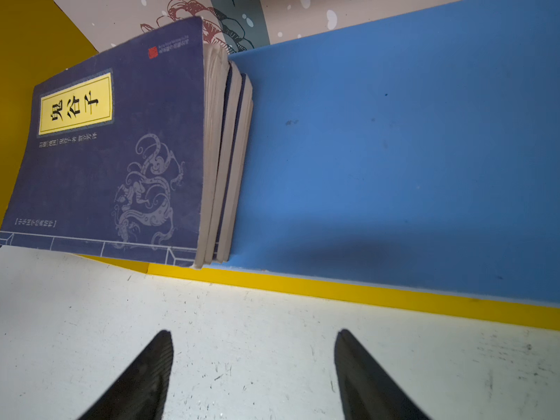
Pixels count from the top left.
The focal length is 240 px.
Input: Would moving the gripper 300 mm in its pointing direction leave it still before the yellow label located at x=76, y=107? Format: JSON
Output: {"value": false}
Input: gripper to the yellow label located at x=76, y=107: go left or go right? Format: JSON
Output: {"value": "left"}
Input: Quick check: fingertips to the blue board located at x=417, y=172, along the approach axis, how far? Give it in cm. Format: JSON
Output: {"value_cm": 6.9}
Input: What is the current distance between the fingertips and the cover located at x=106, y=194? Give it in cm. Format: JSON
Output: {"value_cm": 12.7}
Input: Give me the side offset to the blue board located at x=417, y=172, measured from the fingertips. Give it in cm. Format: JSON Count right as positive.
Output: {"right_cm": 9.8}
